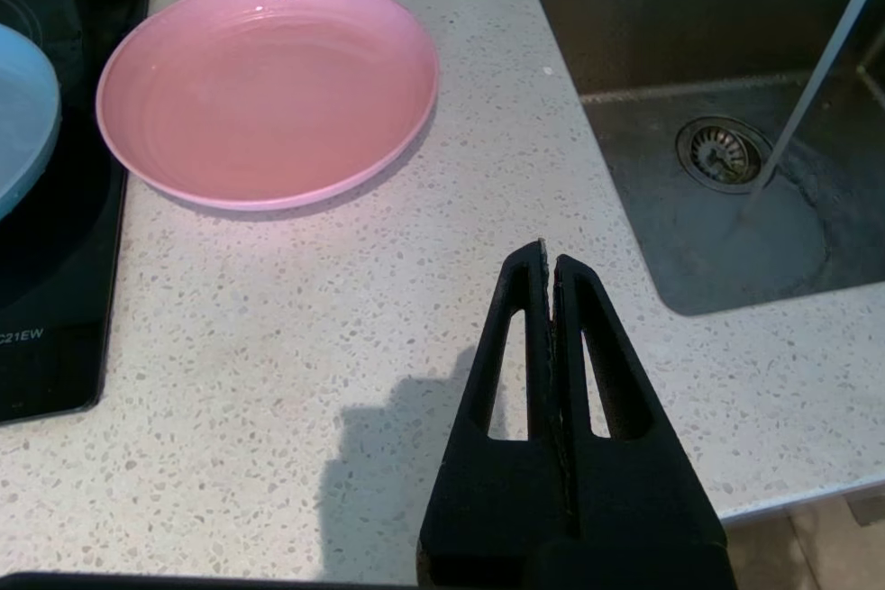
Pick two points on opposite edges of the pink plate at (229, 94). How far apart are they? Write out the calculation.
Physical span ≈ 19.2 cm
Opposite edges: (95, 100), (438, 86)
Apparent span = sqrt((438 - 95)^2 + (100 - 86)^2) = 343 px
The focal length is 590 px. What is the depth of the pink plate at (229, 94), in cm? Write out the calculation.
Depth = focal length * physical span / apparent span = 590 * 19.2 / 343 = 33.0 cm
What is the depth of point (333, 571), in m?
0.236
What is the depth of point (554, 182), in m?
0.337
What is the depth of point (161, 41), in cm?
37.0
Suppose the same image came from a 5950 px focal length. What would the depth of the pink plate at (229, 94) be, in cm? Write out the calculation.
Depth = focal length * physical span / apparent span = 5950 * 19.2 / 343 = 333.1 cm
